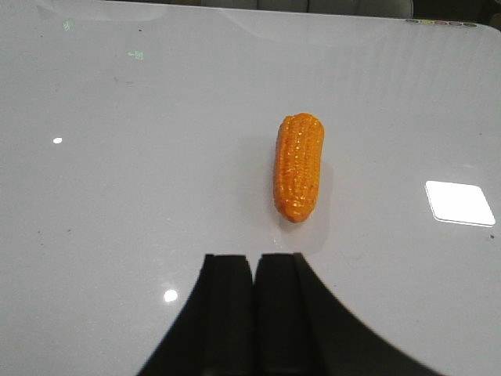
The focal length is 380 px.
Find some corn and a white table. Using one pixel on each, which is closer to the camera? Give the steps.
Corn: pixel (297, 166), depth ≈ 33.0 cm
White table: pixel (142, 157), depth ≈ 39.0 cm
Depths: 33.0 < 39.0
Answer: corn
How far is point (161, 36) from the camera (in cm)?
66.4
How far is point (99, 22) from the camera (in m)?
0.707
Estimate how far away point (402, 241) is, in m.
0.315
